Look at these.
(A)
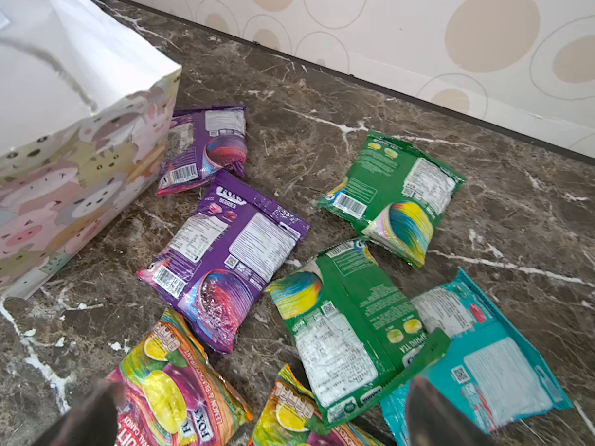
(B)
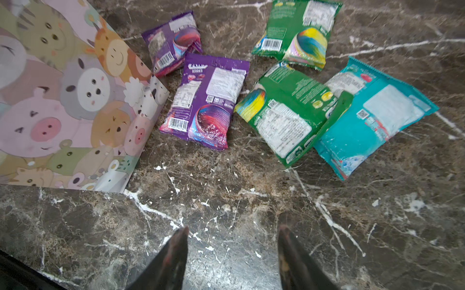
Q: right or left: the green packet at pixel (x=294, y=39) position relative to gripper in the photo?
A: right
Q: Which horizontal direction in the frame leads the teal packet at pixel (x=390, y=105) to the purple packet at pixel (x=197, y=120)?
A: left
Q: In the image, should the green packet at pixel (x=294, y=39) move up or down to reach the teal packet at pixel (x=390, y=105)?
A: down
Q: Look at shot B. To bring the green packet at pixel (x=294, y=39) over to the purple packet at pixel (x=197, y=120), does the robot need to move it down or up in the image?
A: down
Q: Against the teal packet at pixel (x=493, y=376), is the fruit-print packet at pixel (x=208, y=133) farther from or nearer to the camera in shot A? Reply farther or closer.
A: farther
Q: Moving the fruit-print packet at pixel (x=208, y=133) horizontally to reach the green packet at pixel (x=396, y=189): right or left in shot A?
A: right
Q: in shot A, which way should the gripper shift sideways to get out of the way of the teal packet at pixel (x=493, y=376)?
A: left
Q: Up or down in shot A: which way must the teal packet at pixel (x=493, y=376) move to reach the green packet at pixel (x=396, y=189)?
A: up
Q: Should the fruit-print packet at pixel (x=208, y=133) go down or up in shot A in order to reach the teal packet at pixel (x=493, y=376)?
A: down
